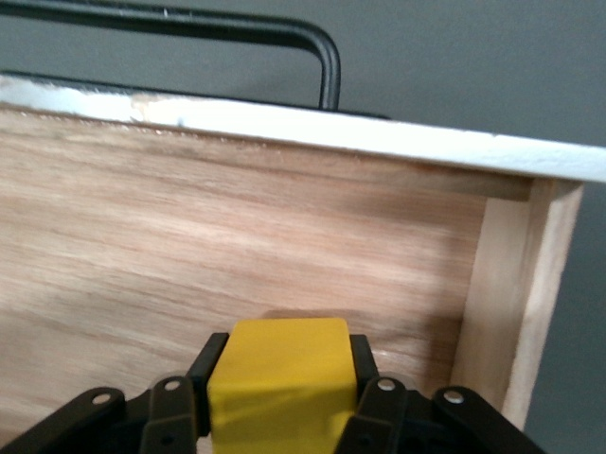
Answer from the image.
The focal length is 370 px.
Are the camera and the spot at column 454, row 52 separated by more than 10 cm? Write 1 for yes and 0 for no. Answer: 1
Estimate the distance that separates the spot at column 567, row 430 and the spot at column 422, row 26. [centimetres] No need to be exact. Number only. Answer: 35
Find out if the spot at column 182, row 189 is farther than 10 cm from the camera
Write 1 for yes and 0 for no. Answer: 1
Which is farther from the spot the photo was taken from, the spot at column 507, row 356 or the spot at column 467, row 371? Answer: spot at column 467, row 371
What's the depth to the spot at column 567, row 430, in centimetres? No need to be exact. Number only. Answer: 31
